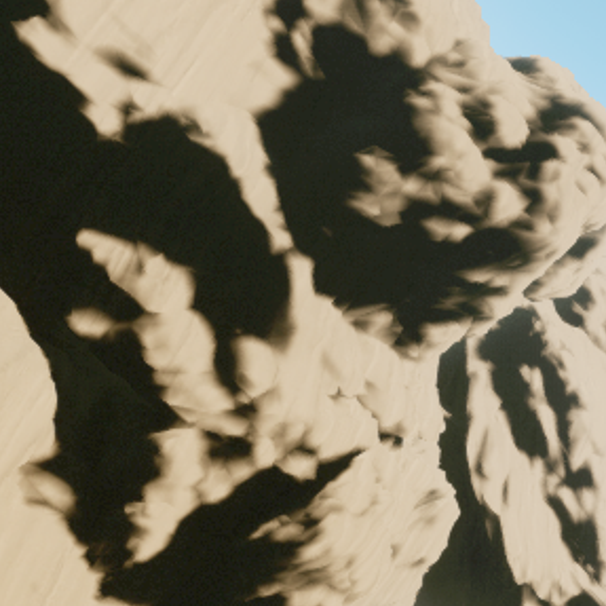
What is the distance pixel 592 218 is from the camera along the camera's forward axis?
35596mm

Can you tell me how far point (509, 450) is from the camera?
47672mm

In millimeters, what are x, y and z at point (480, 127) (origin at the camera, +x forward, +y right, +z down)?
(32995, 8715, -8530)

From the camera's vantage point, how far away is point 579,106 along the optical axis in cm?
3595

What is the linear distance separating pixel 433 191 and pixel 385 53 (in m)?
8.74

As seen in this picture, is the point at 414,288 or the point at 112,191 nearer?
the point at 112,191

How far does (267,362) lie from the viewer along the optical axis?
29002mm

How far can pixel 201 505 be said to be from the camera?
1100 inches

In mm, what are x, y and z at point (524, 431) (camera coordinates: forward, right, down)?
(50094, 16689, 9671)

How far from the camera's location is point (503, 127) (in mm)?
32817

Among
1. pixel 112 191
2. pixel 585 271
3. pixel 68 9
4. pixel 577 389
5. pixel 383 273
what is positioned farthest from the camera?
pixel 577 389

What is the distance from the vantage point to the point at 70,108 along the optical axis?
1134 inches

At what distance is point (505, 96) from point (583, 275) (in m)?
13.8

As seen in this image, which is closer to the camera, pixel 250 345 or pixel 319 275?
pixel 250 345

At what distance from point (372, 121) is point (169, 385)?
51.7 feet

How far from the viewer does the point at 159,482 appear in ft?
88.2

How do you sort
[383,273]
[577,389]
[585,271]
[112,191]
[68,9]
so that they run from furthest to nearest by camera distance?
[577,389] > [585,271] > [383,273] > [112,191] > [68,9]

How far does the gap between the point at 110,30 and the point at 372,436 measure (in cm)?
2093

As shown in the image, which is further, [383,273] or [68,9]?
[383,273]

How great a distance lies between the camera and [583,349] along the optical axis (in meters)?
56.4

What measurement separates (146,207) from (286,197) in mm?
6179

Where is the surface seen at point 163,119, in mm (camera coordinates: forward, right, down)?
(29826, -6034, -8007)

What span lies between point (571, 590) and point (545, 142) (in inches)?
1149
